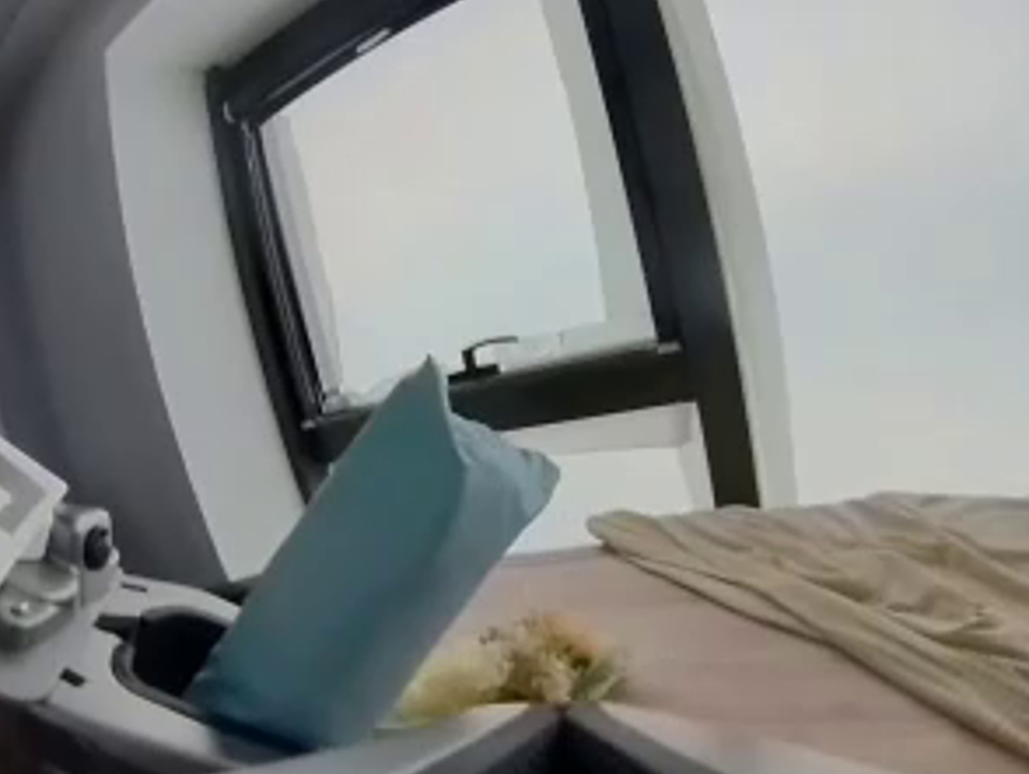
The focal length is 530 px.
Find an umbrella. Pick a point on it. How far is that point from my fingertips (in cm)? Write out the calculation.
Where the fingertips would meet: at (521, 688), depth ≈ 10.7 cm
Umbrella: at (372, 572), depth ≈ 14.6 cm
Ahead = object depth − fingertip depth = 14.6 − 10.7 = 3.9 cm
Right of the fingertips ≈ -4.6 cm
Down from the fingertips ≈ -1.5 cm
Total distance = √(ahead² + right² + down²) = √(3.9² + (-4.6)² + (-1.5)²) = 6.2 cm
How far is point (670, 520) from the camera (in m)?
0.60
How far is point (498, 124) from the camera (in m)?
0.89
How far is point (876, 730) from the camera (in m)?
0.27
